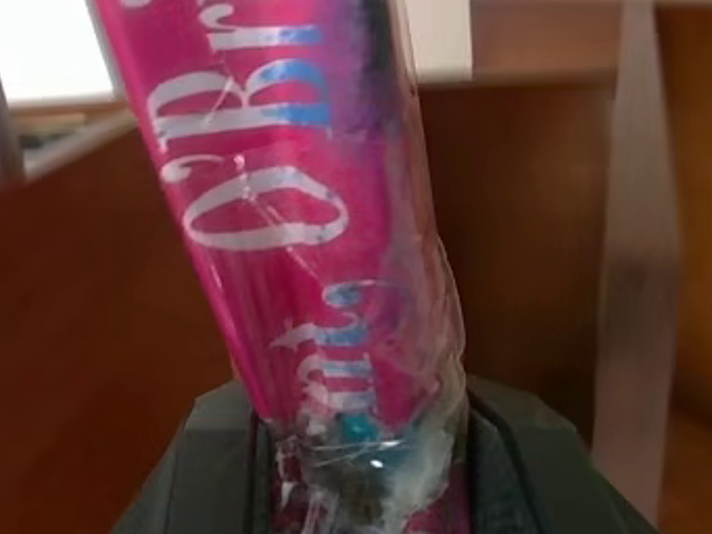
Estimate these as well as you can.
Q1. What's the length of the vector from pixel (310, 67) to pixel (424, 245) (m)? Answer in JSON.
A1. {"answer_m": 0.02}

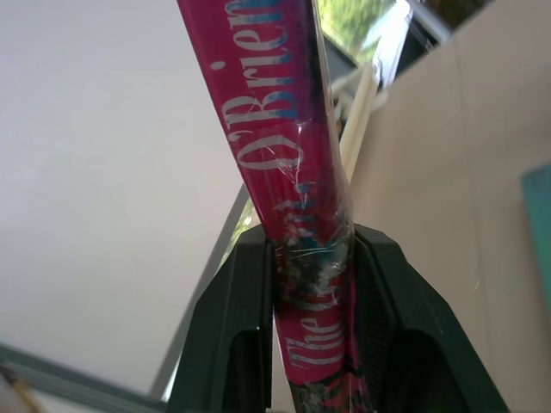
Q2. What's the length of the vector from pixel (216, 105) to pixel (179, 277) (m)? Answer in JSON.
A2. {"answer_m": 0.66}

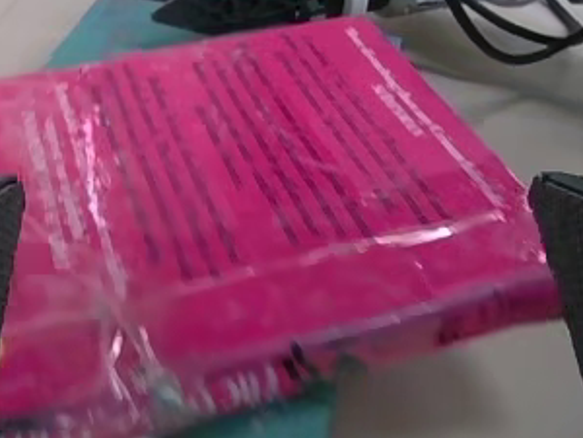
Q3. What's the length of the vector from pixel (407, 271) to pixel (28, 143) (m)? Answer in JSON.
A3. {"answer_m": 0.13}

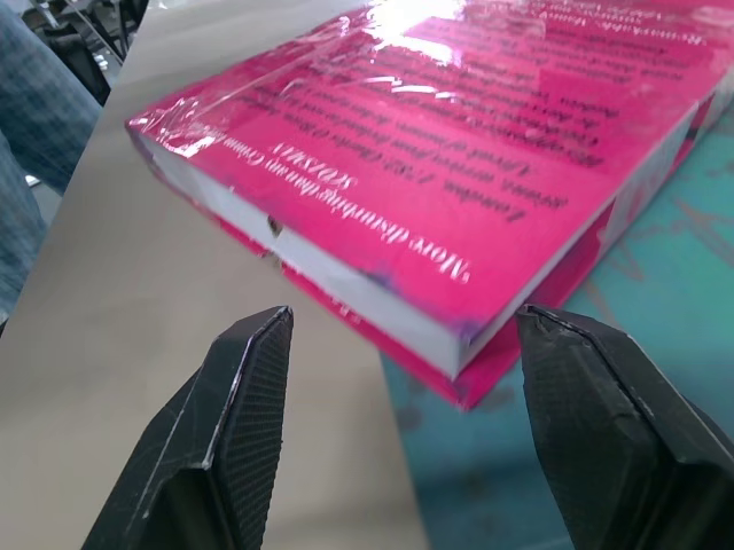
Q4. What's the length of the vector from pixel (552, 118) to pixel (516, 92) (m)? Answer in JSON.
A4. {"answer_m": 0.02}

